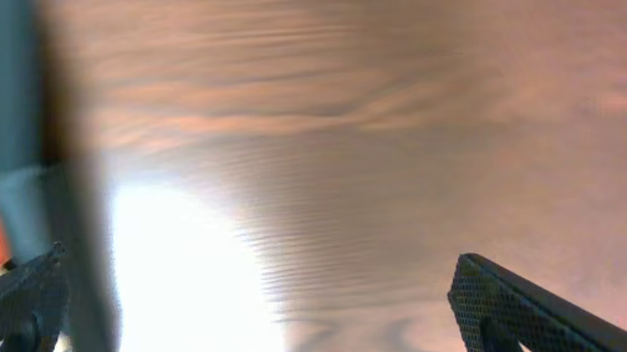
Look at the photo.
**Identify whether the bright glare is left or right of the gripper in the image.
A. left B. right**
A

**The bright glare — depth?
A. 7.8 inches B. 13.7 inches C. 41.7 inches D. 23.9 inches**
B

